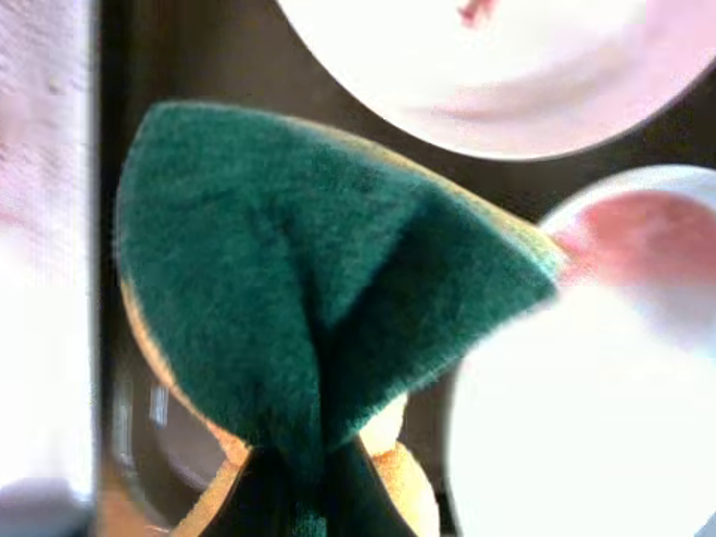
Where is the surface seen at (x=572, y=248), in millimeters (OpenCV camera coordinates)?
(83, -8, 197)

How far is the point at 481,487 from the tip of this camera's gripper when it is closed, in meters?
0.132

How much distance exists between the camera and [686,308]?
220 mm

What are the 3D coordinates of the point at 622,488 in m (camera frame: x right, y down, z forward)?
(0.116, 0.097, 0.222)

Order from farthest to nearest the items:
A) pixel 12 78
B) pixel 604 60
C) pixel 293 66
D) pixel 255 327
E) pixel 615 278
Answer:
1. pixel 615 278
2. pixel 604 60
3. pixel 293 66
4. pixel 12 78
5. pixel 255 327

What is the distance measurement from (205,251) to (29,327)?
10.0 cm

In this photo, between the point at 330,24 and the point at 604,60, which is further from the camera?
the point at 604,60

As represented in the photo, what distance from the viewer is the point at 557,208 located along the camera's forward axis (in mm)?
199

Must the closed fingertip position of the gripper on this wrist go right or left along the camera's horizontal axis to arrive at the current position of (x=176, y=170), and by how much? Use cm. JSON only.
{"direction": "left", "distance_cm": 2.3}

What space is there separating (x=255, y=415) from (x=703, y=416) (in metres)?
0.232

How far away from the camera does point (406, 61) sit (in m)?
0.168

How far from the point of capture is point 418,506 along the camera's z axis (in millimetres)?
103

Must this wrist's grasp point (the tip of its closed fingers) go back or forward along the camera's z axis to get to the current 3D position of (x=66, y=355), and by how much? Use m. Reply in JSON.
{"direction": "forward", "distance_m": 0.053}

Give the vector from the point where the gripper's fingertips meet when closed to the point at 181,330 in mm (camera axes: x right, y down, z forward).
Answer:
(-21, -23, -13)

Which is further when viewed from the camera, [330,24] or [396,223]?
[330,24]

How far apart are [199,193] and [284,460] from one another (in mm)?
48

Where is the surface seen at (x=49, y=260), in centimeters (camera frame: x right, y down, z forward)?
(-9.6, -0.3, 14.2)

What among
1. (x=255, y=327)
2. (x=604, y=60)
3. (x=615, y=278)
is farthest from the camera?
(x=615, y=278)

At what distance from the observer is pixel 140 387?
156mm

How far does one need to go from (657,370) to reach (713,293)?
0.137ft

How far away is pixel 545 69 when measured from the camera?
183mm

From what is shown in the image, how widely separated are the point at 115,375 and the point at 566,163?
0.605 ft

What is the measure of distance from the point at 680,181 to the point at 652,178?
1.3 cm

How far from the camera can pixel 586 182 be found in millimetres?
202

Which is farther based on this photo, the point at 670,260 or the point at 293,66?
the point at 670,260

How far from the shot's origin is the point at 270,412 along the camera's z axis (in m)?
0.078

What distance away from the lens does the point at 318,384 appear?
3.16 inches
